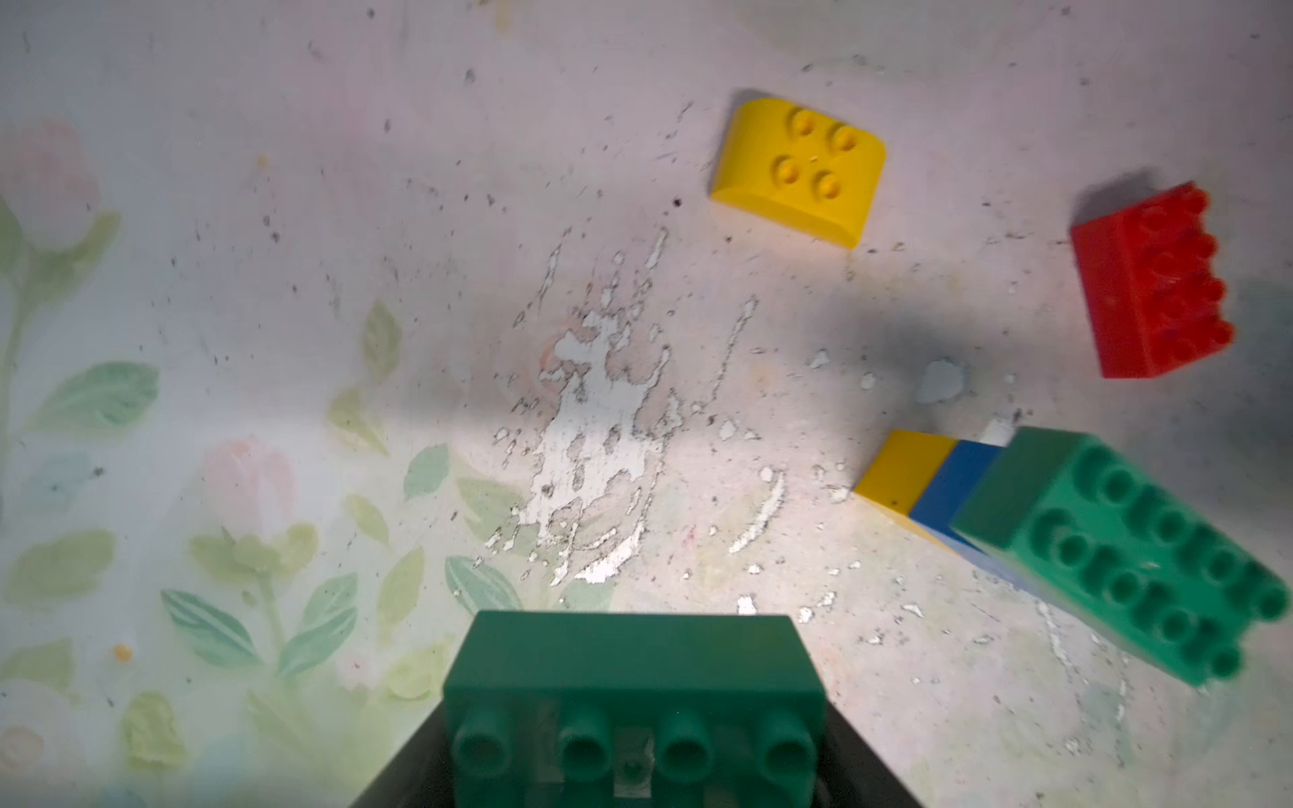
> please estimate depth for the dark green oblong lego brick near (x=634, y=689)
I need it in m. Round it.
Approx. 0.07 m
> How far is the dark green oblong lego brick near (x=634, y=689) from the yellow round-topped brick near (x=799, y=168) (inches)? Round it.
Approx. 7 in
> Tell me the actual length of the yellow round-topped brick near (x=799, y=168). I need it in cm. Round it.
Approx. 6 cm
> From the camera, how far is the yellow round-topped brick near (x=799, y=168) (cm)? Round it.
Approx. 16 cm
